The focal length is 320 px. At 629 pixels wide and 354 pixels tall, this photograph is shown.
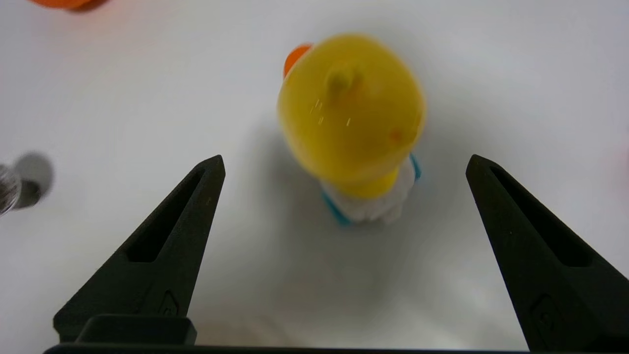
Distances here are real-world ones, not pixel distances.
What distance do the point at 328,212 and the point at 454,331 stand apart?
0.345ft

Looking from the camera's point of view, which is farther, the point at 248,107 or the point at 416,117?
the point at 248,107

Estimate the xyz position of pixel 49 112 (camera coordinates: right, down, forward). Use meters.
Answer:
(-0.208, -0.051, 0.245)

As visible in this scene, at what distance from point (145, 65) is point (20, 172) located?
0.123m

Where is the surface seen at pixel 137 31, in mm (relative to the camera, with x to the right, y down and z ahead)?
(-140, -116, 247)

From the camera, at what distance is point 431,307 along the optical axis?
0.641ft

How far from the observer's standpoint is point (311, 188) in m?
0.215

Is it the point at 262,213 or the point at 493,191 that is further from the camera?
the point at 262,213

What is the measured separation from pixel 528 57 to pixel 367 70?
18.4 cm

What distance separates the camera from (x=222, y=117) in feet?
0.750

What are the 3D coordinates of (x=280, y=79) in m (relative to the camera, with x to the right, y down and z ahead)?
(-0.026, -0.071, 0.228)

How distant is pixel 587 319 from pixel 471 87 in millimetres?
182

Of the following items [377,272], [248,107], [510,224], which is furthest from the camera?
[248,107]

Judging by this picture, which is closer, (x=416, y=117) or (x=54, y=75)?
(x=416, y=117)

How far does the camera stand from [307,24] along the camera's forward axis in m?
0.232

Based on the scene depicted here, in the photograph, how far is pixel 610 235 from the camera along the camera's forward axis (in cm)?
19.1

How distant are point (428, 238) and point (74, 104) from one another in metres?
0.278

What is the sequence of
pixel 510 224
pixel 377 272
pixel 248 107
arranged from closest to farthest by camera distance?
pixel 510 224, pixel 377 272, pixel 248 107

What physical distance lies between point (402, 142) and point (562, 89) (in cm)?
18.2

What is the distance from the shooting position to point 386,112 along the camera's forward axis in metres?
0.091

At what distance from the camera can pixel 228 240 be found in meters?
0.215

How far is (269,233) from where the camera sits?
214 millimetres

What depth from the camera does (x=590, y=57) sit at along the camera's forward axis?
0.207m
